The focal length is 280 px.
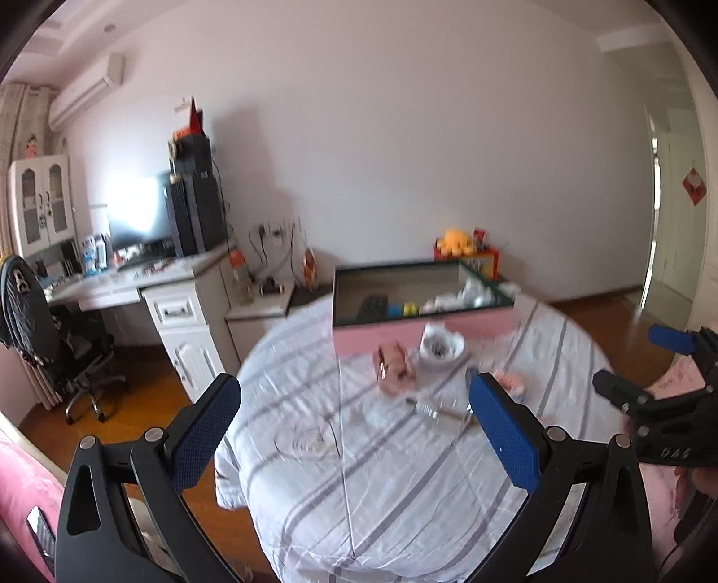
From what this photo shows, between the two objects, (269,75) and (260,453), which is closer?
(260,453)

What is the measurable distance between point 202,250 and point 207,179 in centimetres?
35.8

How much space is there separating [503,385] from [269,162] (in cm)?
142.8

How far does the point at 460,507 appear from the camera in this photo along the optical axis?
16.1 centimetres

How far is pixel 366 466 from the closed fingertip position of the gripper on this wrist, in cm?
14.9

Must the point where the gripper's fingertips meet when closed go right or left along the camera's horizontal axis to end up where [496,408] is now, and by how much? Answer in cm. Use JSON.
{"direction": "right", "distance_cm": 5.0}

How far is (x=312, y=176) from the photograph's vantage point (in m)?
1.329

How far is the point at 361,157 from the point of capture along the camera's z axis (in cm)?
131.0

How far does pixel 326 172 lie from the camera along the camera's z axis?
1328 millimetres

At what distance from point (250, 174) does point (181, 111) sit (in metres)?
0.535

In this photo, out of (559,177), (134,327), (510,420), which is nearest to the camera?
(510,420)

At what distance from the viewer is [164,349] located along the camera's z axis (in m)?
1.676

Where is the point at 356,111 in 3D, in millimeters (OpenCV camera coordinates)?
(18, -957, 1214)

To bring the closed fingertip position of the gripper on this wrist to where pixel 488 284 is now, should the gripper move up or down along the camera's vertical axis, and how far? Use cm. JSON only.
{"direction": "up", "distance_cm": 5.5}

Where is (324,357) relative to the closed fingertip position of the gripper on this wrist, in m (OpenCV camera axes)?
(-0.040, 0.054, 0.255)

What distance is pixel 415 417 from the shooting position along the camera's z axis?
10.52 inches

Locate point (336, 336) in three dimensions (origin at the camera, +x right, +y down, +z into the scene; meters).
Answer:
(-0.022, 0.055, 0.374)

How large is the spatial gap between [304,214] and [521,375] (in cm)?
131.3

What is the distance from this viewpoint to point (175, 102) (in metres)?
1.076

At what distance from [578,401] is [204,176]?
1.467m

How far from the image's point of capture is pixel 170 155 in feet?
3.098

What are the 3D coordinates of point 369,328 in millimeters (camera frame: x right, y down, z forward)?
(23, 45, 371)

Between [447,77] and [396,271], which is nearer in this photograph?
[396,271]

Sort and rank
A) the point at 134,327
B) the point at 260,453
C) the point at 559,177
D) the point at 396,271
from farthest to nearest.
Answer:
1. the point at 134,327
2. the point at 559,177
3. the point at 396,271
4. the point at 260,453

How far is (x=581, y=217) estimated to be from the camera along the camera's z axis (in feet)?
4.855

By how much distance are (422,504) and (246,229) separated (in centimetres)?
148.5

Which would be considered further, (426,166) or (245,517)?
(426,166)
